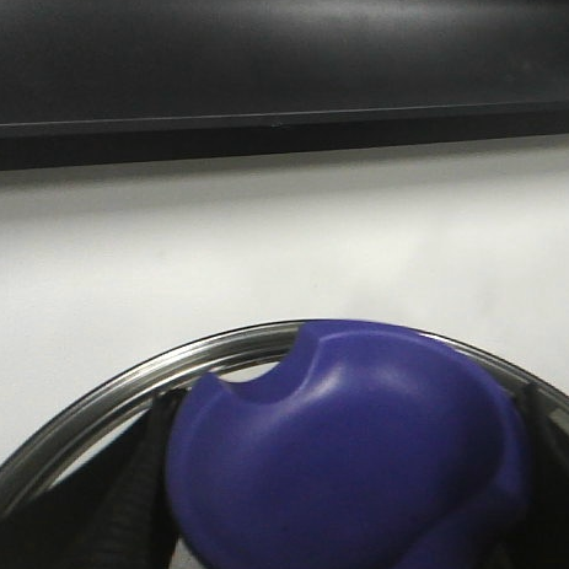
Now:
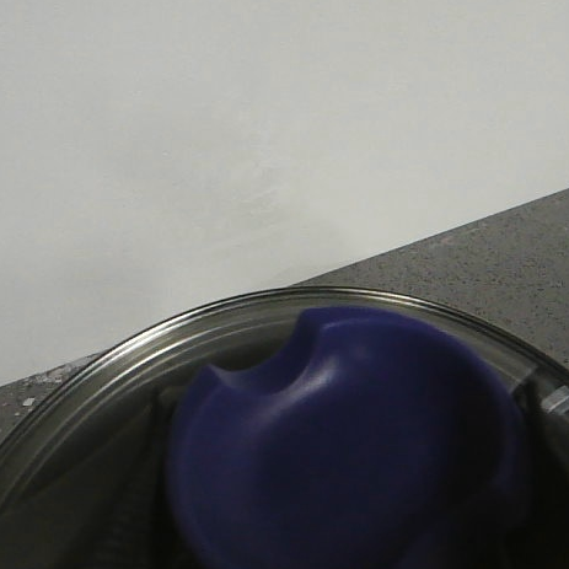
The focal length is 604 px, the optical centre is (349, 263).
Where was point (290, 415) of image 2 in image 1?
moved
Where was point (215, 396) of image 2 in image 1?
on the gripper
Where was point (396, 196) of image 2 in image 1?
out of view
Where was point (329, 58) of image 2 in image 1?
[550, 282]
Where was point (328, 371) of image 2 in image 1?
moved
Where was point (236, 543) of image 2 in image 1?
on the gripper
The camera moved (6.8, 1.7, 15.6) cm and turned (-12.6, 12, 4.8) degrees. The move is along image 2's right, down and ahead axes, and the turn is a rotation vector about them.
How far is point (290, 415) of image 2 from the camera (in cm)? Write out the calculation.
Same point in image 1: it moved, so can't triangulate
Depth ~ 11.0 cm
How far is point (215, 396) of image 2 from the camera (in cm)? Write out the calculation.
Same point in image 1: it moves with the camera, so can't triangulate
Depth ~ 10.6 cm
